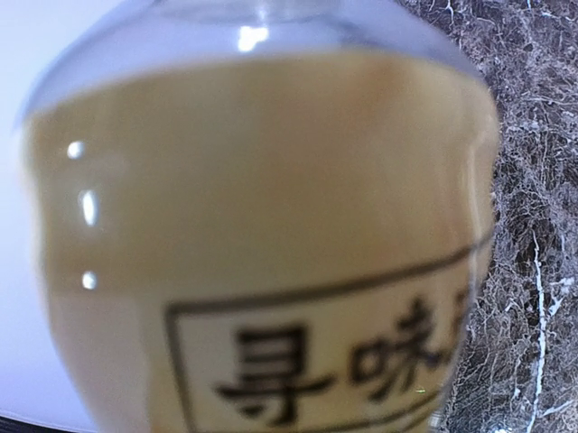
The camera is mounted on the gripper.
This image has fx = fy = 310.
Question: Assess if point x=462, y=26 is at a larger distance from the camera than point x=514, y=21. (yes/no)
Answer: Yes

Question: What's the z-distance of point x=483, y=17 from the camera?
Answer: Roughly 371 mm

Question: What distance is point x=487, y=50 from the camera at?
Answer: Roughly 359 mm

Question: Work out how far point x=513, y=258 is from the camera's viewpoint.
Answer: Roughly 277 mm

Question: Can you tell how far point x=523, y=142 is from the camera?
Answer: Roughly 295 mm

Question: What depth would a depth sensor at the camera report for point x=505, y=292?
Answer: Roughly 273 mm

